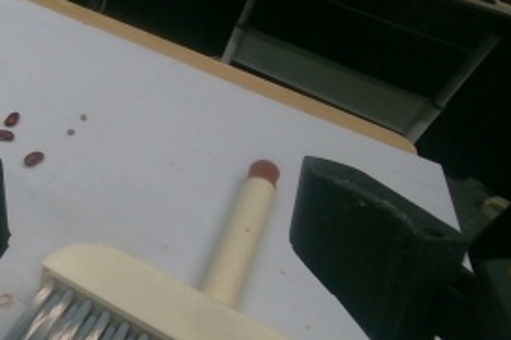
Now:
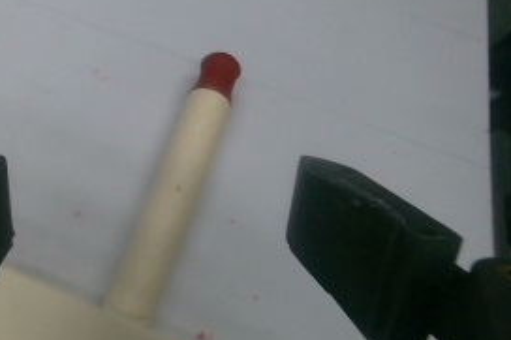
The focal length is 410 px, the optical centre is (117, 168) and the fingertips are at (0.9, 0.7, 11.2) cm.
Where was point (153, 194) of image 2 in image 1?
[225, 237]
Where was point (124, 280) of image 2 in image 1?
[214, 281]
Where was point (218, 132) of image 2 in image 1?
[270, 204]
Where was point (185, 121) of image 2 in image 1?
[245, 193]
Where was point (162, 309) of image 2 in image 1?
[242, 309]
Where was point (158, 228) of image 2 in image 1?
[234, 253]
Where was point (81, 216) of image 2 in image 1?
[168, 249]
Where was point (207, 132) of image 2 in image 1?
[262, 203]
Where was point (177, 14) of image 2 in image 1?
[228, 138]
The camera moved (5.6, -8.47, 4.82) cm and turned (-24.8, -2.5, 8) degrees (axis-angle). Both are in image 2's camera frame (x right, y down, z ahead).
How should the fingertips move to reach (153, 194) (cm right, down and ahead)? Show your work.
Same point in image 1: (225, 237)
Lens distortion: small
With the camera's turn undone = (225, 237) rotated by (24.8, 2.5, -8) degrees = (244, 38)
Shift in y = 38 − 194 = -156 px
Pixels from centre = 38 − 168 = -130 px
Depth = (focal length × move down − pixels from centre × move ahead) / shift = (410 × (-8.47) − (-130) × 4.82) / (-156) = (-3472.7 − (-626.6)) / (-156) = -2846.1 / (-156) = 18.2 cm
Right of the camera = (x − centre x) × depth / focal length = (153 − 117) × 18.2 / 410 = 1.6 cm
Down from the camera = (y − centre y) × depth / focal length = (194 − 168) × 18.2 / 410 = 1.2 cm
From the fingertips = (right, down, depth) − fingertips = (1.6, 1.2, 18.2) − (0.9, 0.7, 11.2) = (0.7, 0.5, 7.0) cm
Between the fingers? no
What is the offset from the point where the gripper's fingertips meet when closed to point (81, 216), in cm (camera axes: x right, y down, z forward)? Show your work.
Same point in image 1: (168, 249)
Lens distortion: small
With the camera's turn undone = (168, 249) rotated by (24.8, 2.5, -8) degrees = (186, 60)
Shift in y = 60 − 216 = -156 px
Pixels from centre = 60 − 168 = -108 px
Depth = (focal length × move down − pixels from centre × move ahead) / shift = (410 × (-8.47) − (-108) × 4.82) / (-156) = (-3472.7 − (-520.56)) / (-156) = -2952.14 / (-156) = 18.9 cm
Right of the camera = (x − centre x) × depth / focal length = (81 − 117) × 18.9 / 410 = -1.7 cm
Down from the camera = (y − centre y) × depth / focal length = (216 − 168) × 18.9 / 410 = 2.2 cm
From the fingertips = (right, down, depth) − fingertips = (-1.7, 2.2, 18.9) − (0.9, 0.7, 11.2) = (-2.6, 1.5, 7.7) cm
Between the fingers? no
